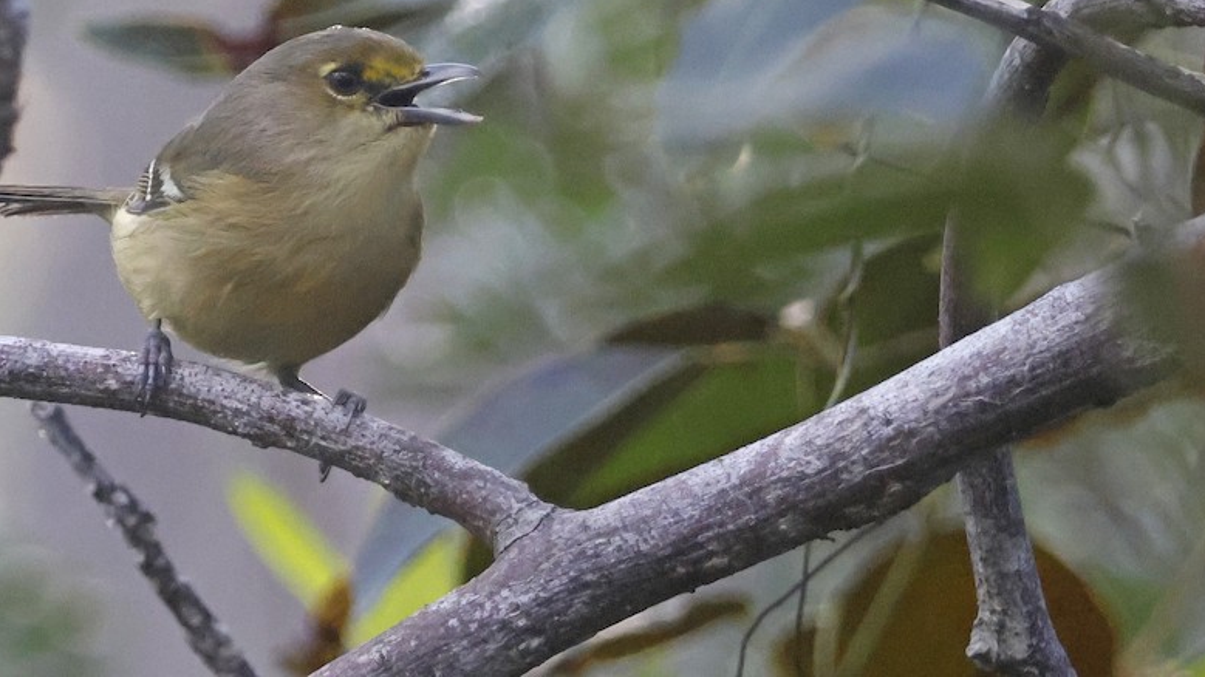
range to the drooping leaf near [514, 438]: 0.411 metres.
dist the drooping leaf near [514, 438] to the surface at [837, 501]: 0.098 metres.
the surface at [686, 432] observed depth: 0.418 metres.
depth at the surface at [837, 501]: 0.322 metres.
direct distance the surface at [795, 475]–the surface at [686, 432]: 0.095 metres.
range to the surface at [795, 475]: 0.323 metres.
